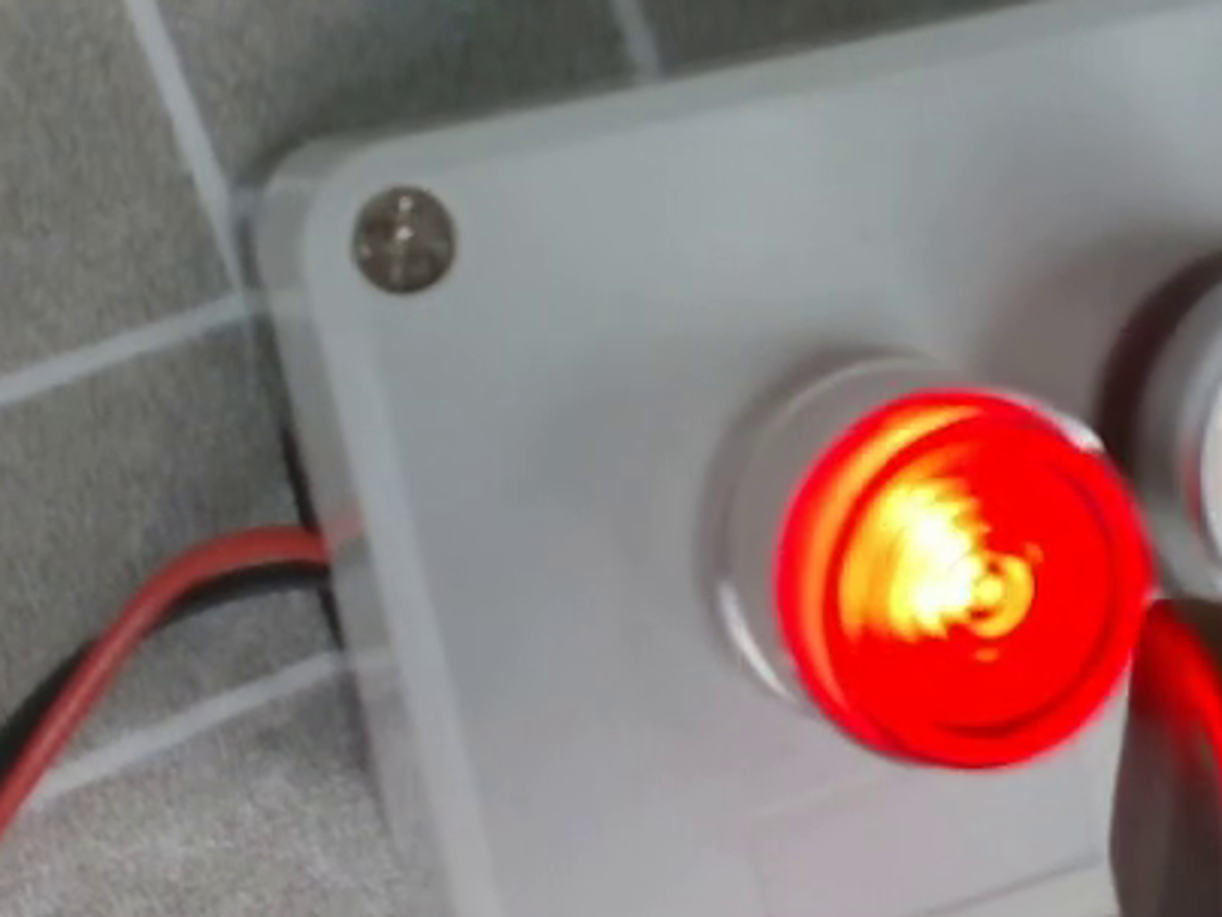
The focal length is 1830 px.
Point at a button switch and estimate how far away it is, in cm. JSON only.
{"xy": [960, 576], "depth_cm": 11.7}
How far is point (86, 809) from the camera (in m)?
0.184
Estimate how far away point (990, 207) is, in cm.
13.2
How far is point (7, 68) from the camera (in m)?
0.176
